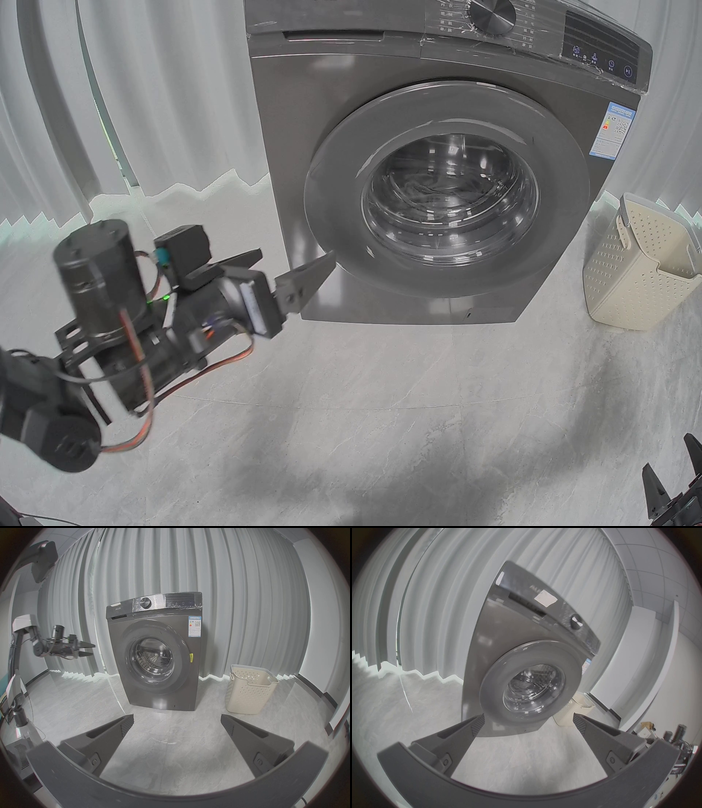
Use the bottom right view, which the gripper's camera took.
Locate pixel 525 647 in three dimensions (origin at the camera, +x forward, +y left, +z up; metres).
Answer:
(0.308, 0.003, 0.068)

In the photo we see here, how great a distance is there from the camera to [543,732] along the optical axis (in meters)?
0.75

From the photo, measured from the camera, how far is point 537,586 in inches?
8.52

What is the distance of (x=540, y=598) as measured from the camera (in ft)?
0.77

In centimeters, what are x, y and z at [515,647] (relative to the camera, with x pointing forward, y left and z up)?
(29.6, 3.4, 6.4)

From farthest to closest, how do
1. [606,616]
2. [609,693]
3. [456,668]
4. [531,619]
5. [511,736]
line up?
[609,693] > [606,616] > [456,668] > [511,736] > [531,619]

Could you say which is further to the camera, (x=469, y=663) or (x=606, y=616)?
(x=606, y=616)

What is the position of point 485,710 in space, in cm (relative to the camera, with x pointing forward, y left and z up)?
(34.4, 16.3, -17.2)

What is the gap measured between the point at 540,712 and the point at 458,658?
30.37 inches

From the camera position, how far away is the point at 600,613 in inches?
41.24

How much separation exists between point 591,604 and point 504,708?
4.763 feet

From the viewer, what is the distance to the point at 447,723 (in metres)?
0.45

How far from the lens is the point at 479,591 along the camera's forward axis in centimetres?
51.7

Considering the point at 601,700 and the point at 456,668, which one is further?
the point at 601,700

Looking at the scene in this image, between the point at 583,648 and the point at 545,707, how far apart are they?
381mm

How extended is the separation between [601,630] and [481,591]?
1718mm

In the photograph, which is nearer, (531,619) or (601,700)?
(531,619)

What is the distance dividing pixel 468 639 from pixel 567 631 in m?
0.70

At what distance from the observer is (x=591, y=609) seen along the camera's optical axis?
3.161ft

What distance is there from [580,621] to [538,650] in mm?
205

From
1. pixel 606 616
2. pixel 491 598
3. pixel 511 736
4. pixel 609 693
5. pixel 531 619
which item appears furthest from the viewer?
pixel 609 693

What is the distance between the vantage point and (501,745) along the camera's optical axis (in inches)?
20.05

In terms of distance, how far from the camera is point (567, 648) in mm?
376
